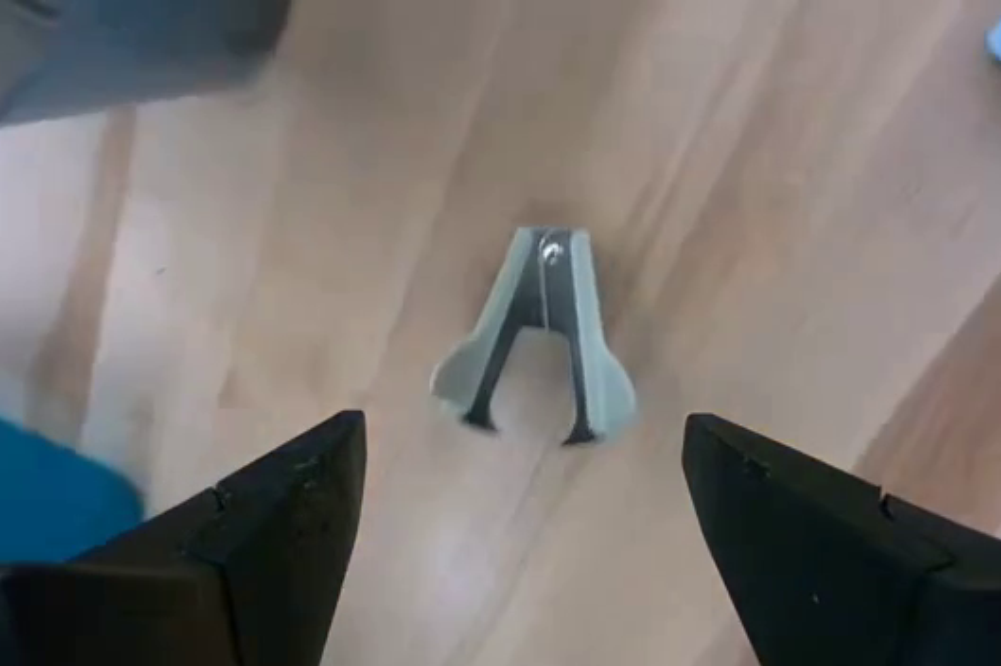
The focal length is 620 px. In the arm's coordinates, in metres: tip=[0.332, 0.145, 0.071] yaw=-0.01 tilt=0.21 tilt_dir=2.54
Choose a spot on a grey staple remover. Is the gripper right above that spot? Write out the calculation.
Grey staple remover: at (557, 288)
Where the gripper would land: (551, 358)
Offset right in the image ~ 0.002 m
Offset up in the image ~ 0.022 m
Image right, in the arm's axes = (cos(yaw), sin(yaw)) = (cos(-0.01), sin(-0.01)) = (1.000, -0.010)
Image up, in the arm's axes = (-sin(yaw), cos(yaw)) = (0.010, 1.000)
Move = offset right * image right + offset up * image up = 0.002 * (1.000, -0.010) + 0.022 * (0.010, 1.000) = (0.002, 0.022) m
New position = tip + move = (0.332, 0.145) + (0.002, 0.022) = (0.334, 0.167) m
Distance to move = sqrt(0.002**2 + 0.022**2) = 0.022 m
Lined up (within 0.02 m)? 0.022 >= 0.02, so no
